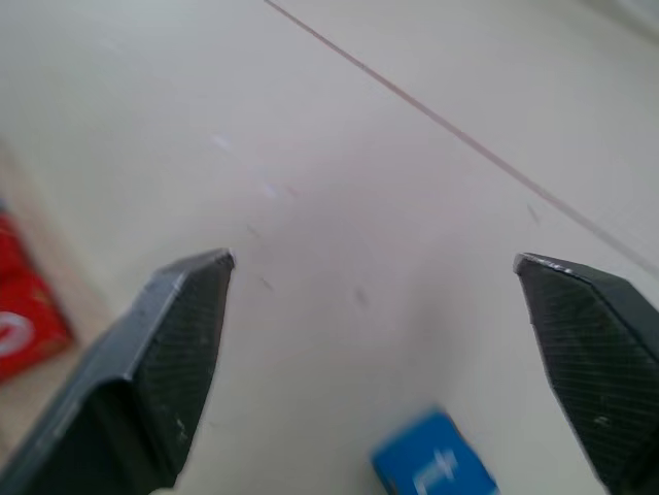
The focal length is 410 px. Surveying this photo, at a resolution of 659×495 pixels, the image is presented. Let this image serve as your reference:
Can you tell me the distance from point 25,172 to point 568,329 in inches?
8.57

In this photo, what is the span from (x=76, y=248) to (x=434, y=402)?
152 millimetres

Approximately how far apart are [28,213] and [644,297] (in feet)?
0.690

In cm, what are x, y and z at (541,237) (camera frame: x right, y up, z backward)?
(10.4, 0.4, -19.3)

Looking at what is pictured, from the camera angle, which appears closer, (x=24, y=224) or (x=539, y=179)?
(x=24, y=224)

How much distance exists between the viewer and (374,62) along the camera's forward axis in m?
0.252

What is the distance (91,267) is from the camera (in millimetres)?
163

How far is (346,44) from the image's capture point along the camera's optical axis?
10.20 inches

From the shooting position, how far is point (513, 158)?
22.1 cm

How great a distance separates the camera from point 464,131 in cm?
22.8

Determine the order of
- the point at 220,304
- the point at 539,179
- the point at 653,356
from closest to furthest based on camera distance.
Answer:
1. the point at 653,356
2. the point at 220,304
3. the point at 539,179

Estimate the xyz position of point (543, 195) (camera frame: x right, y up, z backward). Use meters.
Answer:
(0.114, 0.027, -0.208)

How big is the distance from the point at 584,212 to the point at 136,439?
8.71 inches

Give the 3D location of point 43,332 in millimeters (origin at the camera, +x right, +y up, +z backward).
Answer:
(-98, -30, -142)

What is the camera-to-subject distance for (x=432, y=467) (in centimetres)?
11.9

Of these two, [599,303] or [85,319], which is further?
[85,319]

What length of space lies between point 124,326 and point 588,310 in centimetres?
8.0

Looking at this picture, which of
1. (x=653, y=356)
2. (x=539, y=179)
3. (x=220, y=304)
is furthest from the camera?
(x=539, y=179)

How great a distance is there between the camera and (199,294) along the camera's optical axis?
0.257 feet

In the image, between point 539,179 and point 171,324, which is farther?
point 539,179

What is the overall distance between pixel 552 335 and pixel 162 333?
0.250 ft

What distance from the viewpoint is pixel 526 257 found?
96 mm

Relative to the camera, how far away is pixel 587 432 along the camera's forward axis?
7.3 cm
